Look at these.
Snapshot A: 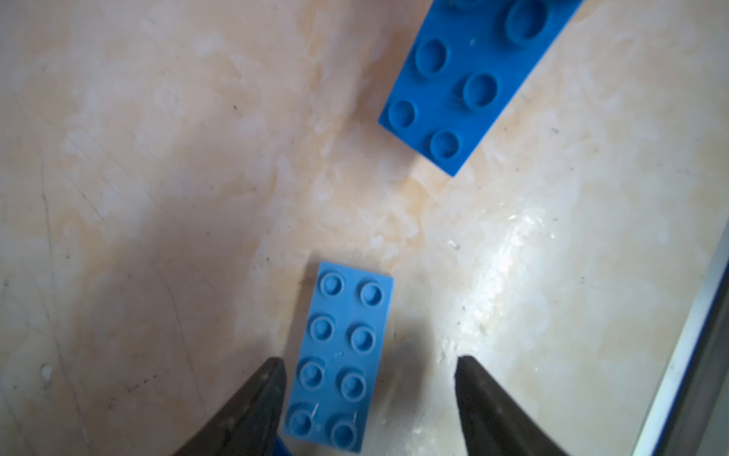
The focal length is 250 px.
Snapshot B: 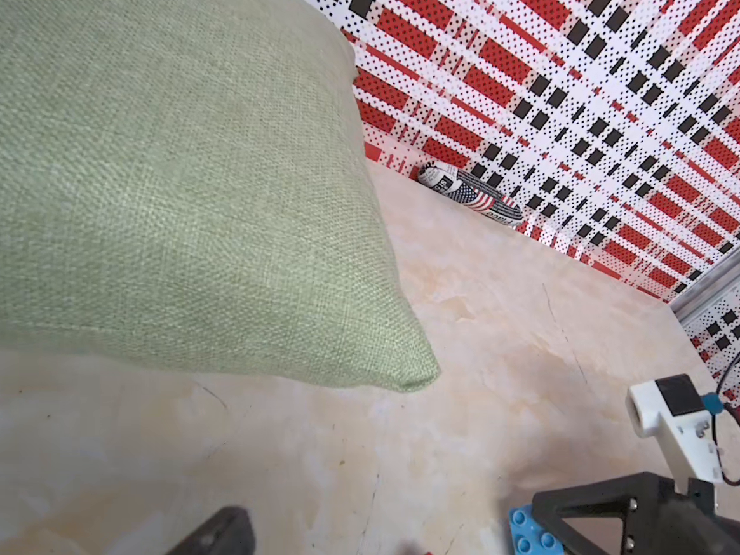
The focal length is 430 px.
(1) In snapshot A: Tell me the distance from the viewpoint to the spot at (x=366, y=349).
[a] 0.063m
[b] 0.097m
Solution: [b]
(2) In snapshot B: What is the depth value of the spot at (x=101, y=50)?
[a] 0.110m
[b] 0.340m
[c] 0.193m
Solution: [c]
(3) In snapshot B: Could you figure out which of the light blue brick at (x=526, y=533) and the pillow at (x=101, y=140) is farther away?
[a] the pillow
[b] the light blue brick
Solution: [b]
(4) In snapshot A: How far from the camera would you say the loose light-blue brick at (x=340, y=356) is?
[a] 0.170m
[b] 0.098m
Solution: [b]
